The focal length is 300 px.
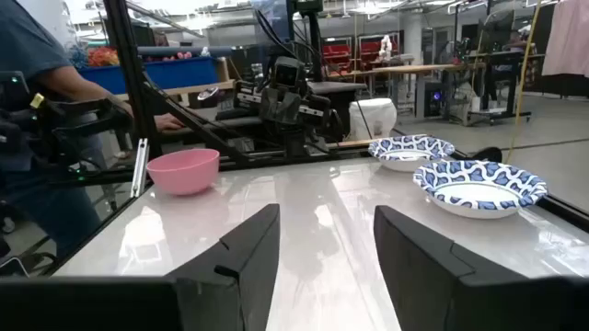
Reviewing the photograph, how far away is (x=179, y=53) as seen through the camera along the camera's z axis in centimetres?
183.4

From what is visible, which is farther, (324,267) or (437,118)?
(437,118)

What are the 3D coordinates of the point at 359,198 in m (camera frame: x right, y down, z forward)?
(0.106, 0.055, 0.509)

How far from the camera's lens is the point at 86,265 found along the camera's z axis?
15.24 inches

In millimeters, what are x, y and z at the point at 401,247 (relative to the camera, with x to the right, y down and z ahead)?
(29, 23, 81)

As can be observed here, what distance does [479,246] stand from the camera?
35.7cm

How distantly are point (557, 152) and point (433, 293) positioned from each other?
3.274m

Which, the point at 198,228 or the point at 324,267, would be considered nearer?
the point at 324,267

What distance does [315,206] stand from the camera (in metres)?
0.499

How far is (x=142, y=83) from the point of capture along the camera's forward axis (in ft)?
2.172

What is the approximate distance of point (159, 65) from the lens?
1.667m

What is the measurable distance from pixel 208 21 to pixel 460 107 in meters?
3.361

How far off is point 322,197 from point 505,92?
4.083 metres

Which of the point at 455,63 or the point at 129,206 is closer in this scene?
the point at 129,206

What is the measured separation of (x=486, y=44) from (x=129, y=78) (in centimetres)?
404.5

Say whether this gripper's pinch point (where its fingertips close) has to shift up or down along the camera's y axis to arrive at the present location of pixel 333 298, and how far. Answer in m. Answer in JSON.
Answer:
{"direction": "down", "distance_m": 0.120}

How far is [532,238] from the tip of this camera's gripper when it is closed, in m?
0.383

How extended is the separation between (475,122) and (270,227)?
3943 mm

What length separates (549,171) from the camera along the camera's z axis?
7.154ft

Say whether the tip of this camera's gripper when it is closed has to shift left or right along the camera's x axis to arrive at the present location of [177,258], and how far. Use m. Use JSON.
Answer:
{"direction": "left", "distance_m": 0.171}

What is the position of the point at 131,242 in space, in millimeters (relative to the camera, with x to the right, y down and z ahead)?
(-249, 114, 439)

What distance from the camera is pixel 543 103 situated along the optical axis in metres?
3.924

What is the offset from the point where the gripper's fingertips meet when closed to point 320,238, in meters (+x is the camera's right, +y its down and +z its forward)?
(0.022, 0.082, 0.302)

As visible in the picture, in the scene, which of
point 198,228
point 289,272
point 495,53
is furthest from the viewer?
point 495,53

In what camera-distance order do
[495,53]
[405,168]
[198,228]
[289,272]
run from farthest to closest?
[495,53] → [405,168] → [198,228] → [289,272]

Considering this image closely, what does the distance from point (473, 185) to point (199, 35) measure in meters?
3.908

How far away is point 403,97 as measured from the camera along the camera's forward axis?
4.197 metres
